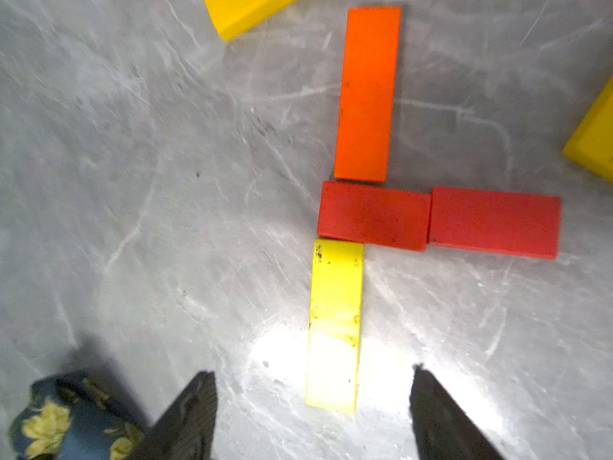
Please compute the straight-line distance between the spot at [149, 74] and the spot at [245, 437].
Options: 0.24 m | 0.11 m
0.24 m
Tell me how far into the scene the spot at [245, 437] sits, measured from the camera.
Options: 0.39 m | 1.22 m | 0.22 m | 0.69 m
0.22 m
What is the depth value of the spot at [461, 389]?
Options: 1.27 m | 0.67 m | 0.36 m | 0.19 m
0.19 m
Say whether the spot at [47, 370] sits closer to the lens than the spot at [149, 74] does.
Options: Yes | No
No
